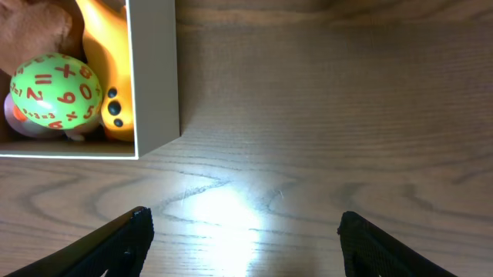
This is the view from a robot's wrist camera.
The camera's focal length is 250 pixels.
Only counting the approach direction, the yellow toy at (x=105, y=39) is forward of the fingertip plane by 17.7 cm.
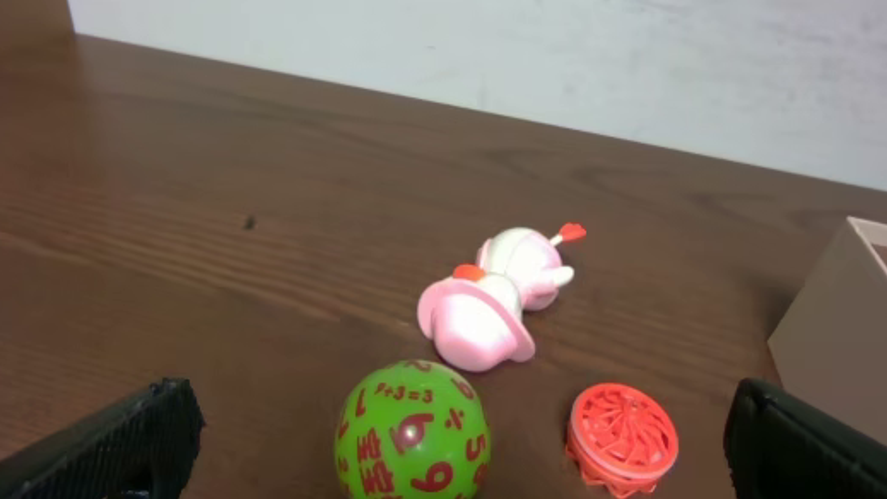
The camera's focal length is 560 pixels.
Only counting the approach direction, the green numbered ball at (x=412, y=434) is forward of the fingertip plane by 7.9 cm.
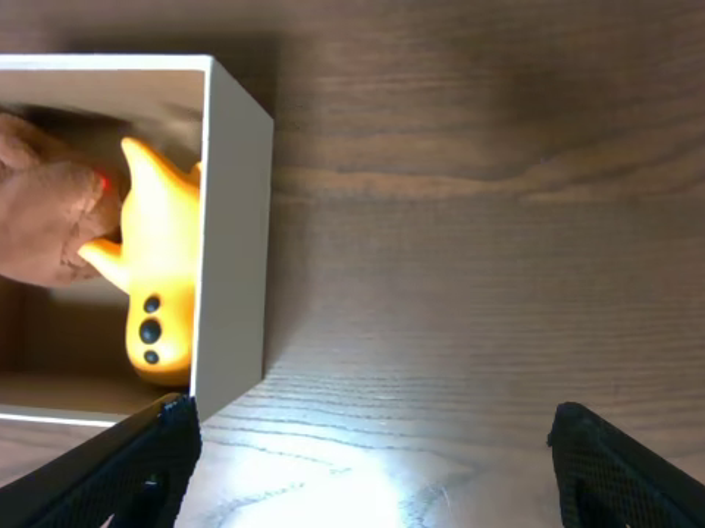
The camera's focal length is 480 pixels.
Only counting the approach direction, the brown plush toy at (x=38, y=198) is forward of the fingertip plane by 17.9 cm.
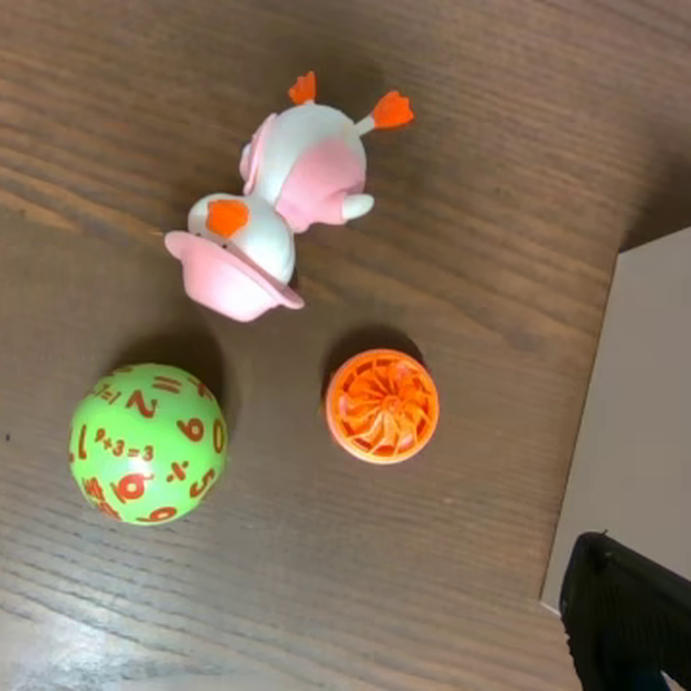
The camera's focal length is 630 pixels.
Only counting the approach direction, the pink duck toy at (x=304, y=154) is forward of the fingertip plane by 20.5 cm.
